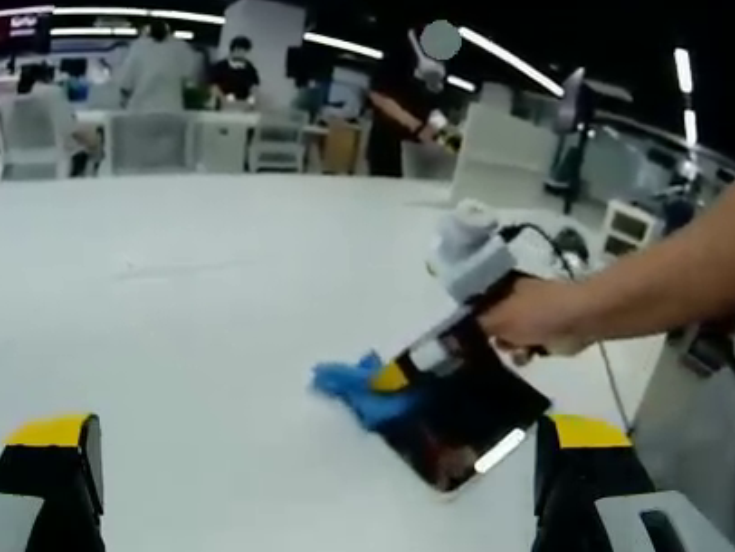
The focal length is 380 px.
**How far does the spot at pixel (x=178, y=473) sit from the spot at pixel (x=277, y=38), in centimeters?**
655.2cm

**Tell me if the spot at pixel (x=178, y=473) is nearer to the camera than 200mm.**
no

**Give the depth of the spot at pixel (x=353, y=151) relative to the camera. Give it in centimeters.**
450.3cm

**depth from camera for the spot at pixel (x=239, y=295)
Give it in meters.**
0.520m

